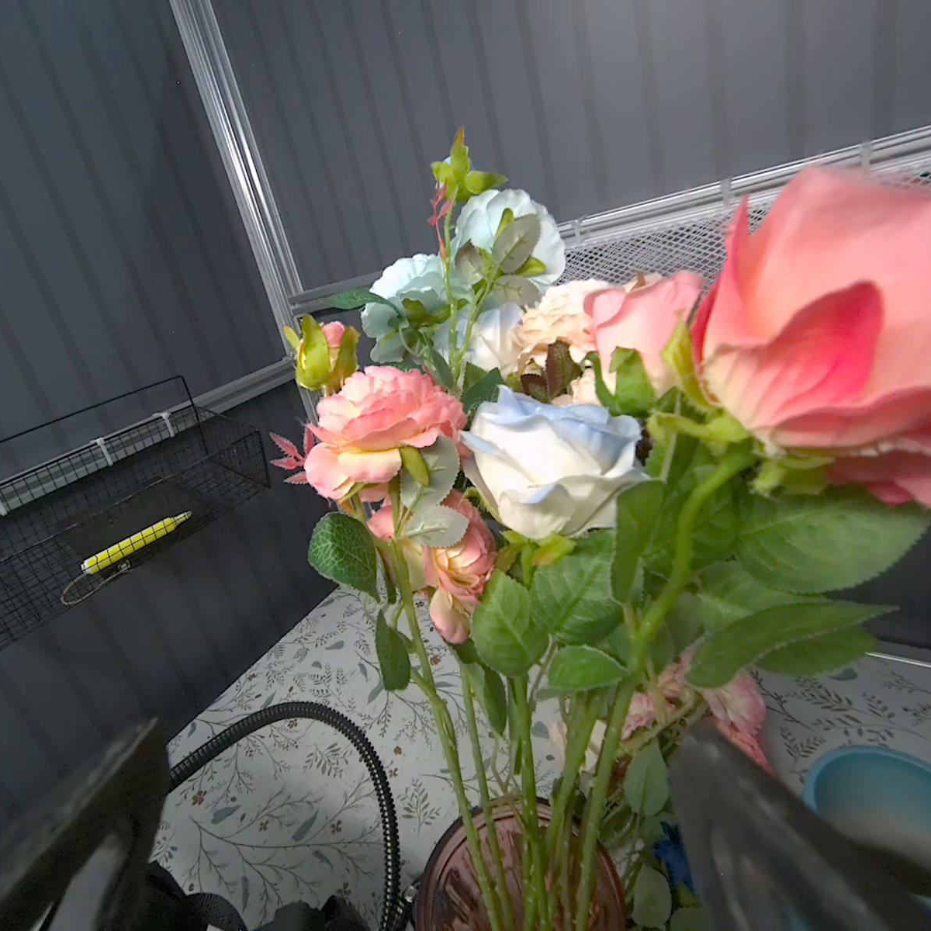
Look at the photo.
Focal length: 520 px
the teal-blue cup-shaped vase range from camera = 261 millimeters
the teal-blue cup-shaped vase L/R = right
